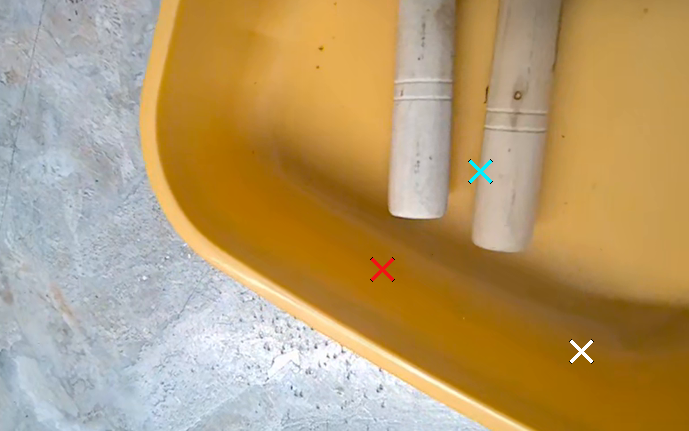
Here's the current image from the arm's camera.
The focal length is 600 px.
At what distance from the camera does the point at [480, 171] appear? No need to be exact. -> around 24 centimeters
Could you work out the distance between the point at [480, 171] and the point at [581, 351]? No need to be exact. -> around 8 centimeters
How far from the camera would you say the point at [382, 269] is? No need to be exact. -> around 26 centimeters
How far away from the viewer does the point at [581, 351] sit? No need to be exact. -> around 26 centimeters
